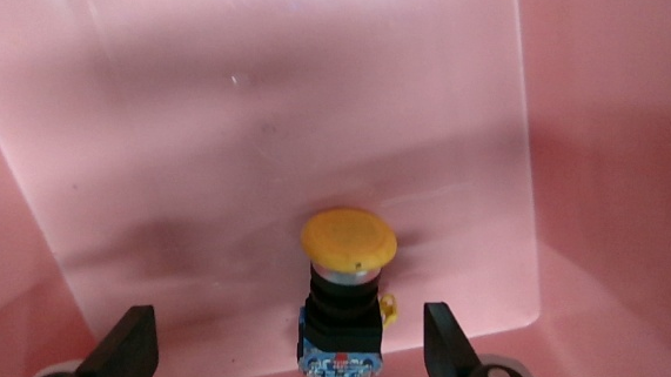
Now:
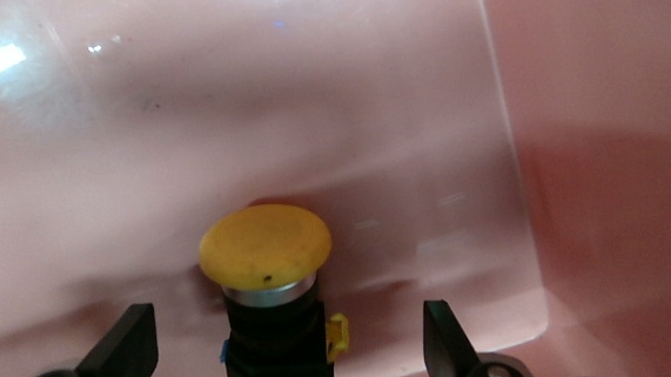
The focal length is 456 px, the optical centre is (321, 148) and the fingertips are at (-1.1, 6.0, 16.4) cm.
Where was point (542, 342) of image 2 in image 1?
[533, 330]
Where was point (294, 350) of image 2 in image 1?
[360, 318]
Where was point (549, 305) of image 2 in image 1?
[542, 301]
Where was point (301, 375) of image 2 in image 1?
[363, 335]
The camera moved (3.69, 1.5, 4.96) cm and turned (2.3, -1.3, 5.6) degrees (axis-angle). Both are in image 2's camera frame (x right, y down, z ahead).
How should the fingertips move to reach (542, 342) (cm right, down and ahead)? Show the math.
Match in image 1: (533, 330)
Lens distortion: small
With the camera's turn undone = (533, 330) rotated by (-2.3, 1.3, -5.6) degrees = (568, 331)
Parallax in x = 568 - 542 = 26 px
Pixels from centre = 568 - 321 = 247 px
Depth = (focal length · move right - pixels from centre · move ahead) / parallax = (456 · 3.69 - 247 · 4.96) / 26 = (1682.64 - 1225.12) / 26 = 457.52 / 26 = 17.6 cm
Right of the camera = (x - centre x) · depth / focal length = (542 - 321) · 17.6 / 456 = 8.5 cm
Down from the camera = (y - centre y) · depth / focal length = (342 - 148) · 17.6 / 456 = 7.5 cm
From the fingertips = (right, down, depth) - fingertips = (8.5, 7.5, 17.6) - (-1.1, 6.0, 16.4) = (9.6, 1.5, 1.2) cm
Would closing now pinch that exact spot? no
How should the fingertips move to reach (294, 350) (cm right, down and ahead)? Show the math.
Match in image 1: (360, 318)
Lens distortion: small
With the camera's turn undone = (360, 318) rotated by (-2.3, 1.3, -5.6) degrees = (389, 334)
Parallax in x = 389 - 294 = 95 px
Pixels from centre = 389 - 321 = 68 px
Depth = (focal length · move right - pixels from centre · move ahead) / parallax = (456 · 3.69 - 68 · 4.96) / 95 = (1682.64 - 337.28) / 95 = 1345.36 / 95 = 14.2 cm
Right of the camera = (x - centre x) · depth / focal length = (294 - 321) · 14.2 / 456 = -0.8 cm
Down from the camera = (y - centre y) · depth / focal length = (350 - 148) · 14.2 / 456 = 6.3 cm
From the fingertips = (right, down, depth) - fingertips = (-0.8, 6.3, 14.2) - (-1.1, 6.0, 16.4) = (0.3, 0.3, -2.2) cm
Would closing now pinch that exact spot? yes
